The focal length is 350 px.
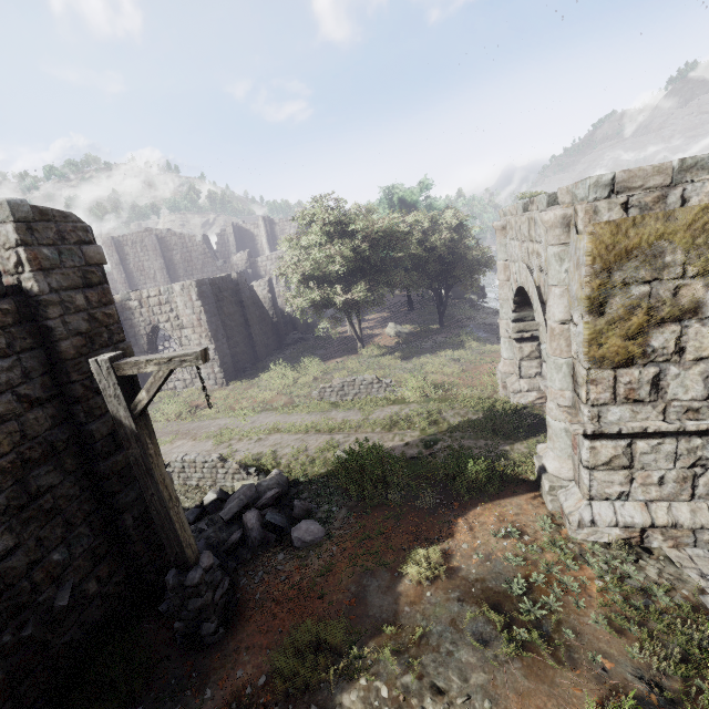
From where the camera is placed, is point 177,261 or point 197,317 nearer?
point 197,317

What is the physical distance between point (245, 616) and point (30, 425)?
4.57m

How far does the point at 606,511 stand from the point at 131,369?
7.86 m

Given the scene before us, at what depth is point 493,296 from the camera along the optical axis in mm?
54469

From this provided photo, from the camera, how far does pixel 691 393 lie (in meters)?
5.34

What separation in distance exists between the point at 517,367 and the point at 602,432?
593 cm

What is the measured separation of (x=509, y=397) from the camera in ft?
40.1

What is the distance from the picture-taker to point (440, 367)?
15.9 meters

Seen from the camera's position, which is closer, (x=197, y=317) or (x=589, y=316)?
(x=589, y=316)

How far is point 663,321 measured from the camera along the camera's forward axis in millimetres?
5121

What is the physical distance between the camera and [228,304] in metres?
21.3

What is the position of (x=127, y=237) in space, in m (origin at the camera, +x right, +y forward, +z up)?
(-24.36, 38.12, 12.57)

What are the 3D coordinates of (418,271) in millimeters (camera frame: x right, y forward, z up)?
(4492, 25000, 5820)

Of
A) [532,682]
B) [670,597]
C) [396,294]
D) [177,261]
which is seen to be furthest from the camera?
[396,294]

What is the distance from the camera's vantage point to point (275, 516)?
8.01m

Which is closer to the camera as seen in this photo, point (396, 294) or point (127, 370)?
point (127, 370)

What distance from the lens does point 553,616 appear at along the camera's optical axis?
16.3ft

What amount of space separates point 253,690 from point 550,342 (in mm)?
7034

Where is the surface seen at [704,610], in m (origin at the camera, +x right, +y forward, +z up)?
(4.92, 4.99, -3.61)

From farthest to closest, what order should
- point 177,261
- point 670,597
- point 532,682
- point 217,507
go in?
1. point 177,261
2. point 217,507
3. point 670,597
4. point 532,682

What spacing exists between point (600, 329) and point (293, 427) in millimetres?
9782

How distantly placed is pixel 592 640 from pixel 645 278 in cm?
498

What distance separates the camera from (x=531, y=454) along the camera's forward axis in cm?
879
